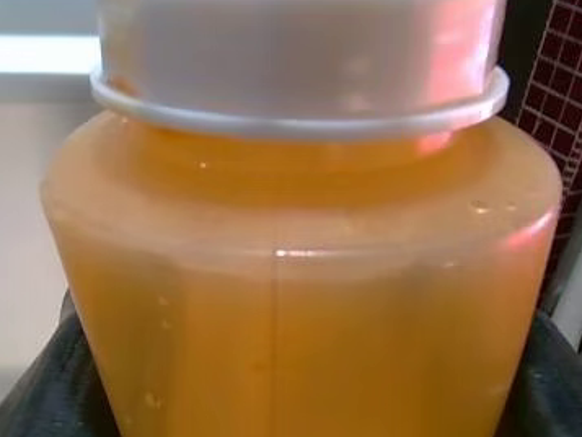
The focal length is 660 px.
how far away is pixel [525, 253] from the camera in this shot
5.9 cm.
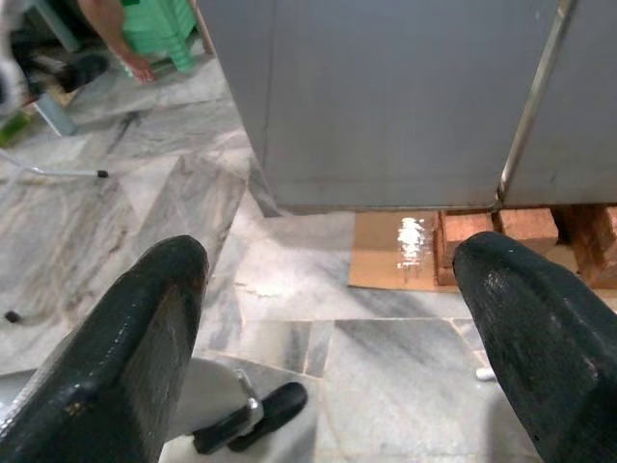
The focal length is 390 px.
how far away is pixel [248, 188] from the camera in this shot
124.8 cm.
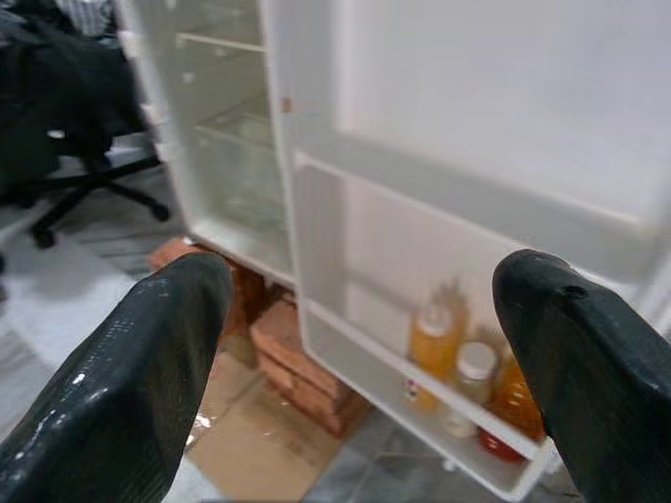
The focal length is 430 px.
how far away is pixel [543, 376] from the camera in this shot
8.0 cm.
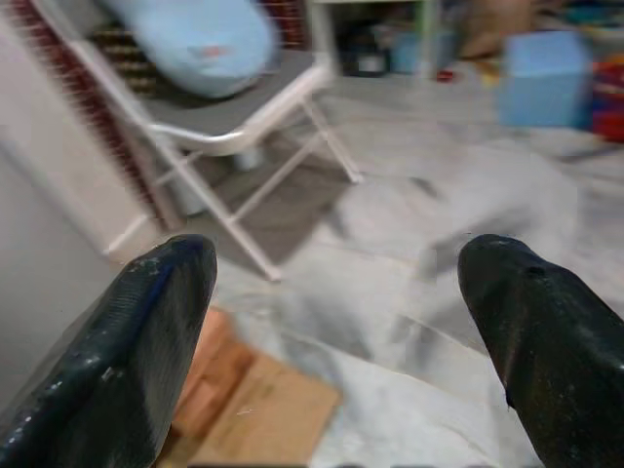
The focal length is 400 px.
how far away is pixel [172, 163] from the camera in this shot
85.0 cm.
